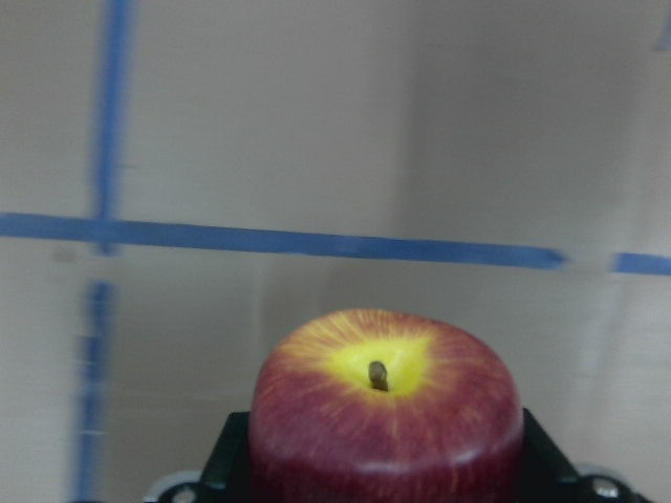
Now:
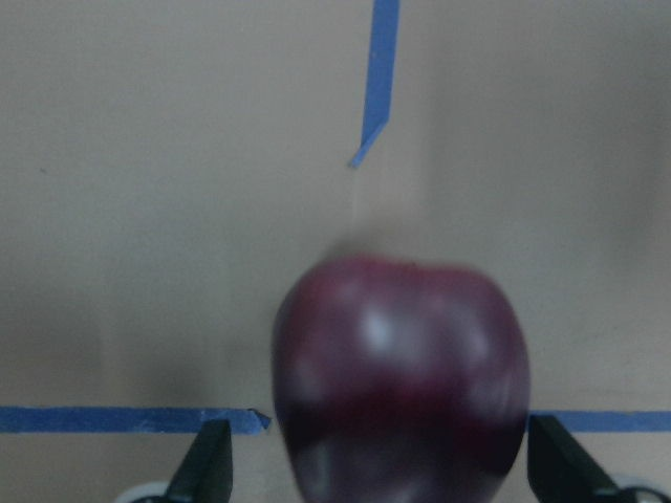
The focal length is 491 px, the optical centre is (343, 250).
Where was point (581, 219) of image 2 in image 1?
out of view
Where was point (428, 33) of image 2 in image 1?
out of view
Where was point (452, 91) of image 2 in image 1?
out of view
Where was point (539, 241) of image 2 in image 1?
out of view
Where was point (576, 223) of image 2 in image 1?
out of view
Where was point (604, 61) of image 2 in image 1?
out of view
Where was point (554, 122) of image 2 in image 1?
out of view
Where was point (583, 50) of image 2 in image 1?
out of view
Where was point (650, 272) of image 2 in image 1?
out of view
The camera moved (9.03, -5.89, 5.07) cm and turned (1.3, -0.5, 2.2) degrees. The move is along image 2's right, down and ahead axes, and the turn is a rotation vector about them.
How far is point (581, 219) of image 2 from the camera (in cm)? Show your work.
Match in image 1: out of view, so can't triangulate
Estimated depth ≈ 19.3 cm
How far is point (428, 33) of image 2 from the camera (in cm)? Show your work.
Match in image 1: out of view, so can't triangulate
Estimated depth ≈ 16.9 cm
